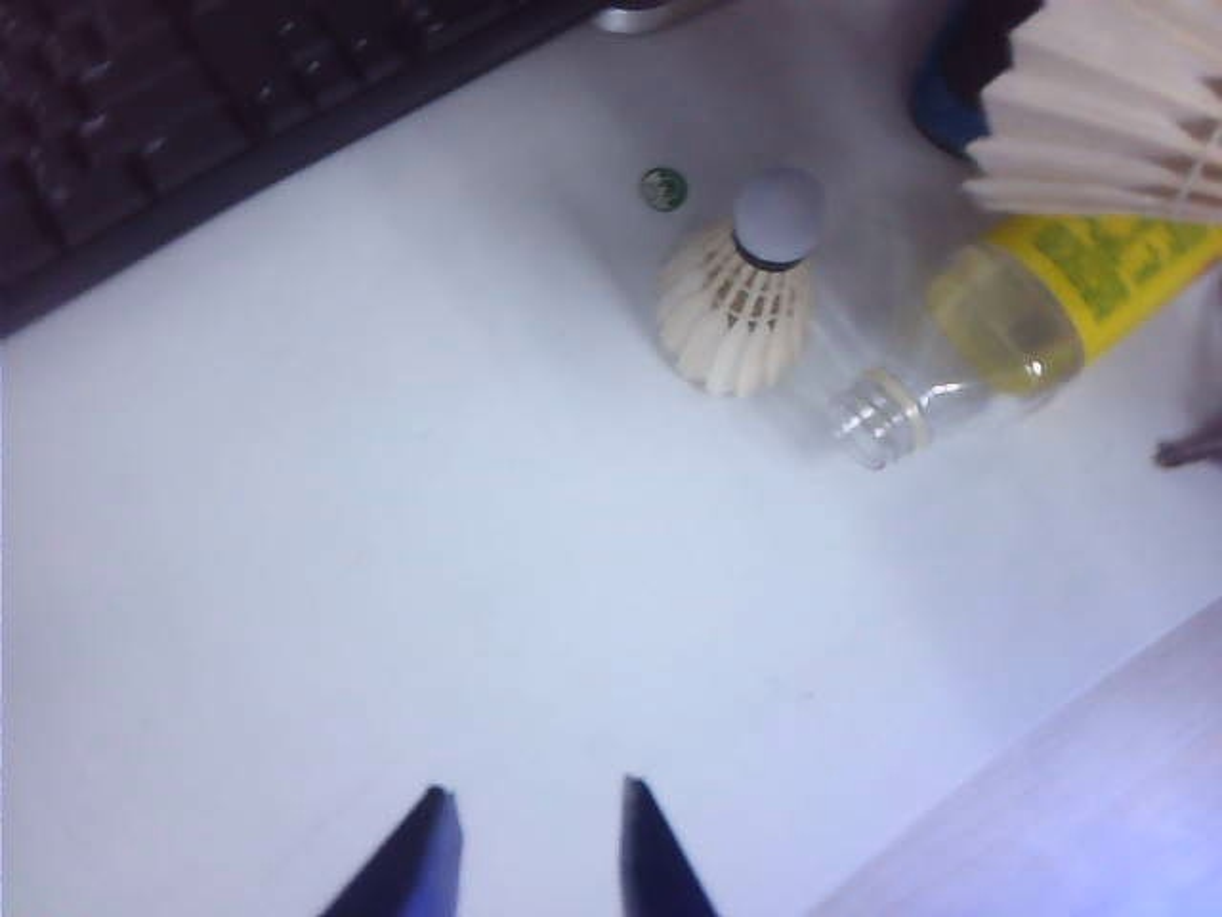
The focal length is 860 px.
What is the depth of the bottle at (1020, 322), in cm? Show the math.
Actual span ≈ 5.5 cm
Edge pixels: (961, 249), (1068, 381)
Apparent span = √((1068 - 961)² + (381 - 249)²) = 170 px
Depth = focal length · actual span / apparent span = 860 · 5.5 / 170 = 27.8 cm
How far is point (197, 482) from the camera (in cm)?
29.9
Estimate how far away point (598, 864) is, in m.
0.280
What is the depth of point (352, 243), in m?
0.324
